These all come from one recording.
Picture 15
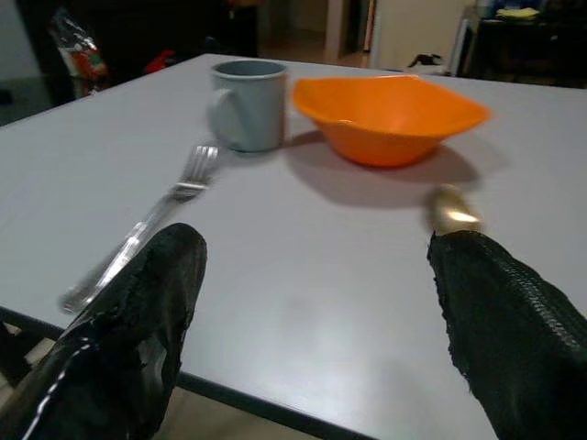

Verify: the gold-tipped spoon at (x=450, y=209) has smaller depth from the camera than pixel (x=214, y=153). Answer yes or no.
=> yes
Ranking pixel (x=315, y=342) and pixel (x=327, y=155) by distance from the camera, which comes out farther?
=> Pixel (x=327, y=155) is deeper.
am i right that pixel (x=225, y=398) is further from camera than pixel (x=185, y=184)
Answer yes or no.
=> no
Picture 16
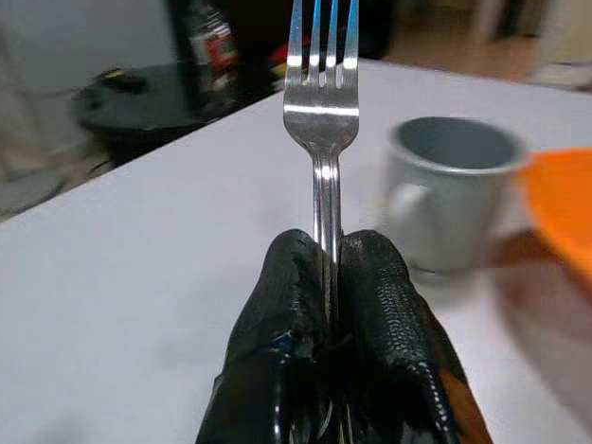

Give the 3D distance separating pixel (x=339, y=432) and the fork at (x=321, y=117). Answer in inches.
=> The distance is about 3.3 inches.
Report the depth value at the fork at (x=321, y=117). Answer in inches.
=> Estimated at 4.6 inches.
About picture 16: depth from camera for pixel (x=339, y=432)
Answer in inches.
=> 2.7 inches.
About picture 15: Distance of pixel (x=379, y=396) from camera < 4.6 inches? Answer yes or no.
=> no
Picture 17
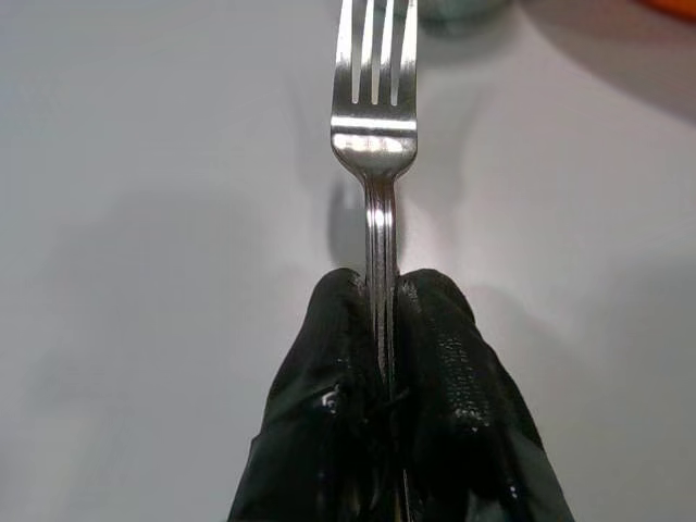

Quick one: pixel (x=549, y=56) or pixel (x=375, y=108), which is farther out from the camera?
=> It would be pixel (x=549, y=56).
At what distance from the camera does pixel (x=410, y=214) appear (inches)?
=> Roughly 5.5 inches.
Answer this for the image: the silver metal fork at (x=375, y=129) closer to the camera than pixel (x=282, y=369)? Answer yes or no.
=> no
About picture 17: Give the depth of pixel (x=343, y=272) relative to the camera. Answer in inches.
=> I'd say 3.7 inches.
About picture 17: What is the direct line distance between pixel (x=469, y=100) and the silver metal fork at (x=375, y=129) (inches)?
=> They're about 2.5 inches apart.
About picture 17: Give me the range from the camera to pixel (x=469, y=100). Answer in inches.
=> Roughly 6.1 inches.
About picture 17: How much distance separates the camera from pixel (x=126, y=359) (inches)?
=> Pixel (x=126, y=359) sits about 5.2 inches away.
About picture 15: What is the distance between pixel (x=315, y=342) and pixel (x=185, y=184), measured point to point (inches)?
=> Around 7.6 inches, point to point.
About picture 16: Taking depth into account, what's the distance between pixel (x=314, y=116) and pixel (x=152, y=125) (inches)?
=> roughly 39.7 inches
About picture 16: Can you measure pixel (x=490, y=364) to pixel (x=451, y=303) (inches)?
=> Around 1.6 inches, point to point.
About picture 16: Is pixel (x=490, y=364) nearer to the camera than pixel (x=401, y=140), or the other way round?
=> I'd say pixel (x=490, y=364).
